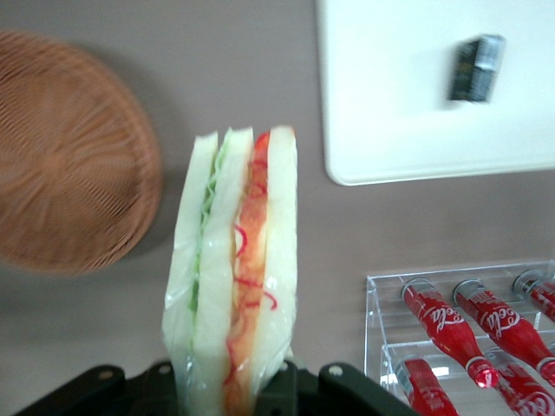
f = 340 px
* **the basket camera depth:** 44.1 cm
* **the spot at (166,378) or the spot at (390,194) farther away:** the spot at (390,194)
